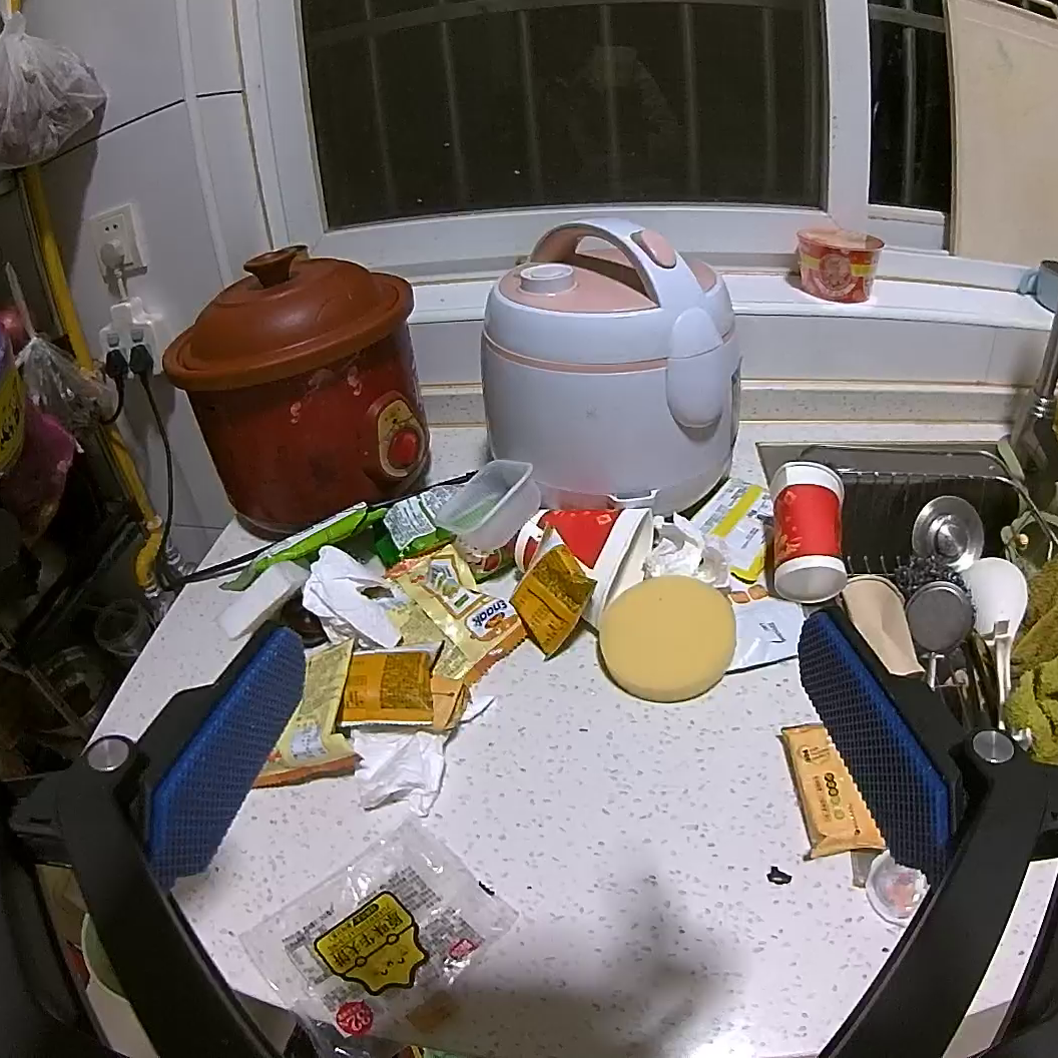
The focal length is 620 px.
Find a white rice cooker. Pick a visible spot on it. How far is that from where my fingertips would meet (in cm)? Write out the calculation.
Where the fingertips would meet: pixel (556, 620), depth ≈ 12.9 cm
White rice cooker: pixel (609, 364), depth ≈ 39.8 cm
Forward = object depth - fingertip depth = 39.8 - 12.9 = 26.9 cm
Right of the fingertips ≈ 3.7 cm
Down from the fingertips ≈ -9.2 cm
Distance = √(forward² + right² + down²) = √(26.9² + 3.7² + (-9.2)²) = 28.7 cm
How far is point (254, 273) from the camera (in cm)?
46.3
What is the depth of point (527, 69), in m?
0.63
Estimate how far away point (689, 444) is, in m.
0.43
